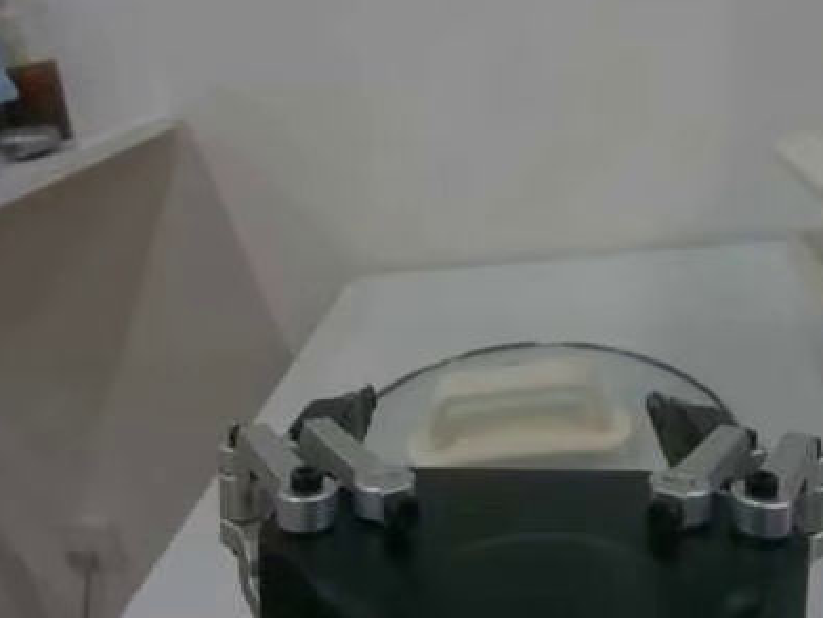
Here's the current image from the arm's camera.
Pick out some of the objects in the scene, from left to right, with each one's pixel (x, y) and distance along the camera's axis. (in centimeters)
1. white wall socket: [91, 543]; 99.1 cm
2. glass pot lid: [515, 404]; 41.9 cm

